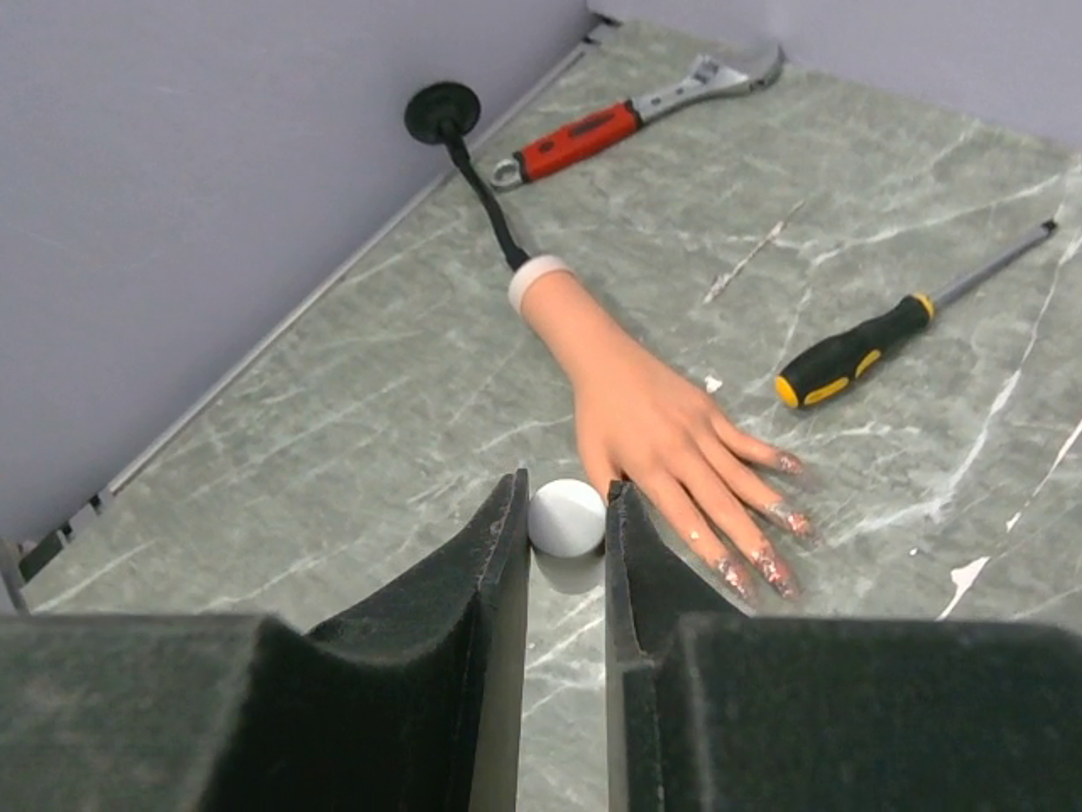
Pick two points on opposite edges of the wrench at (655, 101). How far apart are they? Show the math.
Physical span ~ 25.1 cm
Edges: (493, 168), (780, 51)
Apparent span = sqrt((780 - 493)**2 + (168 - 51)**2) = 310 px
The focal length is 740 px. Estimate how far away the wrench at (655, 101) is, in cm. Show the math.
Depth = focal length * physical span / apparent span = 740 * 25.1 / 310 = 59.9 cm
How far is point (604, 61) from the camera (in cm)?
66.8
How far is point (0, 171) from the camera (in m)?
0.474
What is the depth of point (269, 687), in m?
0.037
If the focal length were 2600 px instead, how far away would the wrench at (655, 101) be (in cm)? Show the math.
Depth = focal length * physical span / apparent span = 2600 * 25.1 / 310 = 210.5 cm
